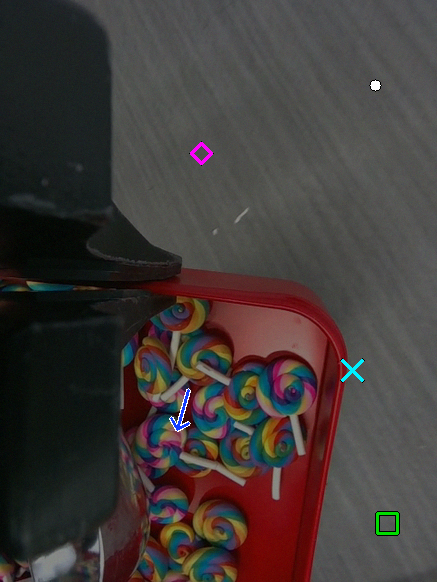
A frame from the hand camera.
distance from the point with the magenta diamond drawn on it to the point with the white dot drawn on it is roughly 10.3 centimetres
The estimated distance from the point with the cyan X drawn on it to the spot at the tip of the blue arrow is 9.4 centimetres.
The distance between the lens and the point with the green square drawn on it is 17.4 centimetres.
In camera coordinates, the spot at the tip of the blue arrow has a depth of 16.9 centimetres.
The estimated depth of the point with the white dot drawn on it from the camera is 19.4 centimetres.
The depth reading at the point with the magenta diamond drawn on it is 21.4 centimetres.
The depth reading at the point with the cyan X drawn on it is 18.4 centimetres.
